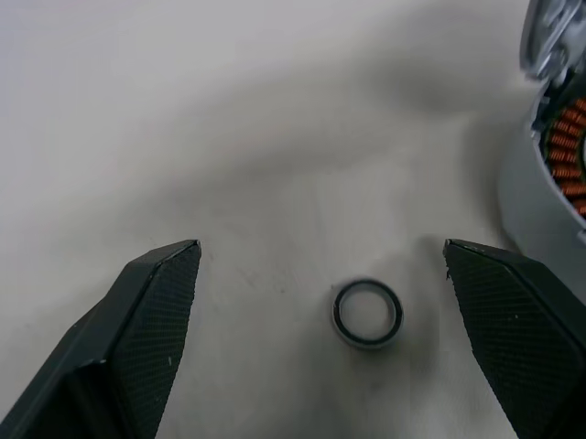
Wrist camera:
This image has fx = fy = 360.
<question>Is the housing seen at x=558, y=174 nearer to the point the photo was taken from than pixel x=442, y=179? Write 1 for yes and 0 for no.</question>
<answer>1</answer>
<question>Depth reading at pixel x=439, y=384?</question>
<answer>From the viewpoint of this photo, pixel x=439, y=384 is 3.7 in away.</answer>
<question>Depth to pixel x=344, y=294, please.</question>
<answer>From the viewpoint of this photo, pixel x=344, y=294 is 4.3 in away.</answer>
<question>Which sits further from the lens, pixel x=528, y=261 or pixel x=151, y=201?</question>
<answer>Of pixel x=151, y=201 and pixel x=528, y=261, the one with the larger depth is pixel x=151, y=201.</answer>
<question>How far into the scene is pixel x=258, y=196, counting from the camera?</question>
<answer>The depth of pixel x=258, y=196 is 5.1 in.</answer>
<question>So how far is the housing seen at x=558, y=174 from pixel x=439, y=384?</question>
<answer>The distance of the housing seen at x=558, y=174 from pixel x=439, y=384 is about 2.7 in.</answer>
